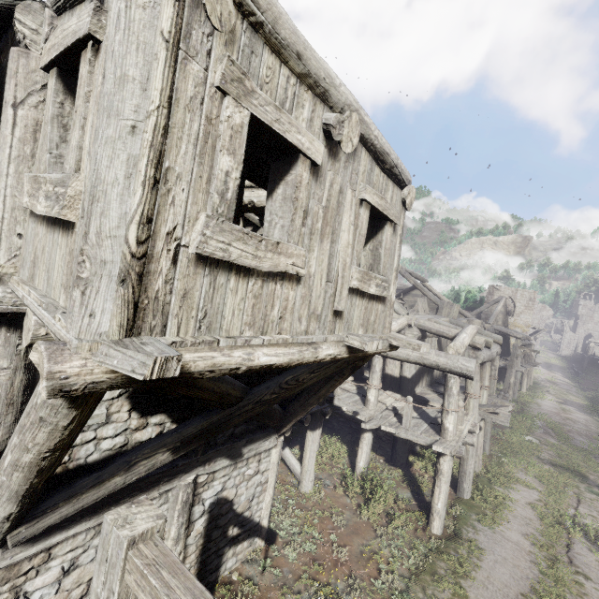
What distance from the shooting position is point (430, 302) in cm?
2470

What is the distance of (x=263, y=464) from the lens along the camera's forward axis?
671 centimetres

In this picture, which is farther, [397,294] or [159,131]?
[397,294]

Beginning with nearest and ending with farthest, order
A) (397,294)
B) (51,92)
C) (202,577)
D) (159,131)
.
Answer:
1. (159,131)
2. (51,92)
3. (202,577)
4. (397,294)

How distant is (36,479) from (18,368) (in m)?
1.27

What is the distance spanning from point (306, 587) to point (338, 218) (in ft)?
24.8

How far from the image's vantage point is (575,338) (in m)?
54.2

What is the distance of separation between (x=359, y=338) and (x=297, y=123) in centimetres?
265

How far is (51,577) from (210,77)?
580cm

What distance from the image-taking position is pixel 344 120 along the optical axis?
11.3 feet

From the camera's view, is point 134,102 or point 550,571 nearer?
point 134,102

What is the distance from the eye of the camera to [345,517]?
838cm

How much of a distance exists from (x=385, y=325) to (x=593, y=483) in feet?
48.5

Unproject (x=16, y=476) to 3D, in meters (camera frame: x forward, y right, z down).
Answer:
(2.38, -2.25, 1.41)

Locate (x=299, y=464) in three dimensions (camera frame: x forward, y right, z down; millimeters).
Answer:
(9414, -15, 5192)

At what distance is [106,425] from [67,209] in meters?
3.16

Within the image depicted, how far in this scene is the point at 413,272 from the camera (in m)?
23.3

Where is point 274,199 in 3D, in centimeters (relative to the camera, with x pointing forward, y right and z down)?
(317, -26, -105)

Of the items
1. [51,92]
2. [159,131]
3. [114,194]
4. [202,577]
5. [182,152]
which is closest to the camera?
[114,194]

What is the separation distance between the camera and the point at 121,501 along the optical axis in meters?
4.22

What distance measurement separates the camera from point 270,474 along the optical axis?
6.93 meters

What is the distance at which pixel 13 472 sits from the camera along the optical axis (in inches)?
92.8

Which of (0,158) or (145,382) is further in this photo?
(0,158)
